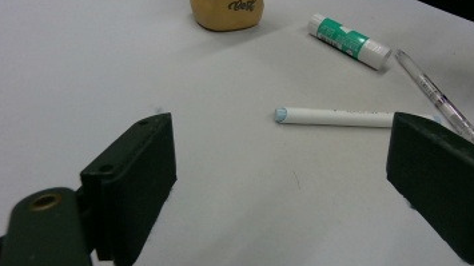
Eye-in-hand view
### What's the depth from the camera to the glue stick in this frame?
30.4 centimetres

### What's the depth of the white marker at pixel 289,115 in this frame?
22.5 centimetres

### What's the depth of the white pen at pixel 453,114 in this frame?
26.1 centimetres

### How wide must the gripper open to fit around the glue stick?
2.4 centimetres

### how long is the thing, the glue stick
9.7 centimetres

